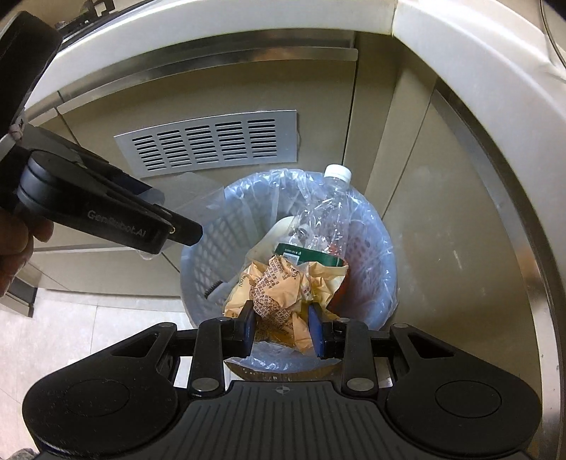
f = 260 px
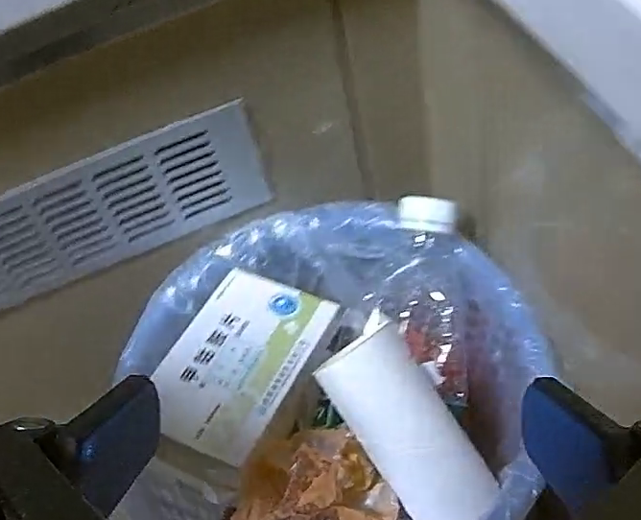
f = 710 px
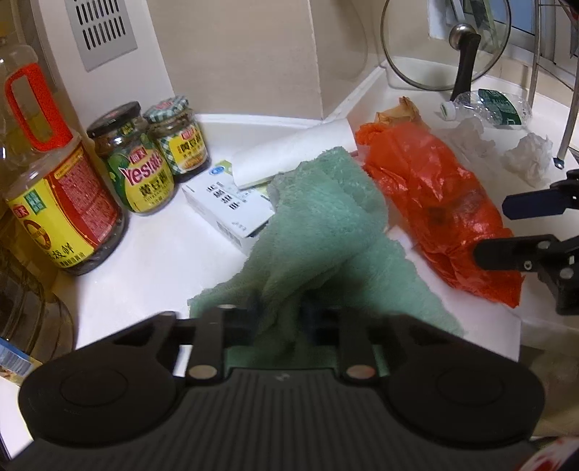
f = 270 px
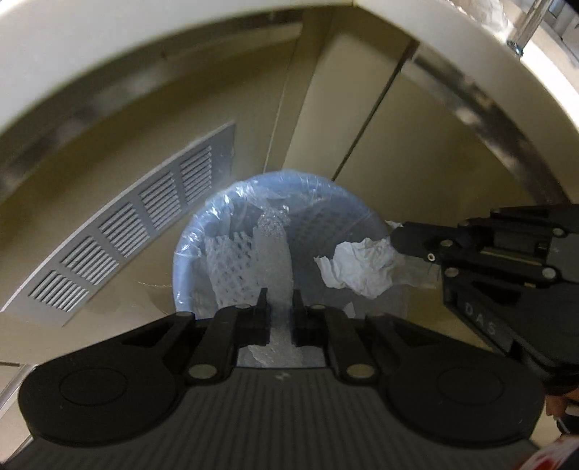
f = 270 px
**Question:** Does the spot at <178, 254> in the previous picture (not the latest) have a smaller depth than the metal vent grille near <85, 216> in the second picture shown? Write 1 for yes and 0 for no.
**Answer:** 1

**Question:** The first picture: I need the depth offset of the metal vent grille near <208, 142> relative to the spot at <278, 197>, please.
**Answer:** -1.7 inches

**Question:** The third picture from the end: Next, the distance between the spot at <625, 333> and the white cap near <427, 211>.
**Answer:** 5.8 inches

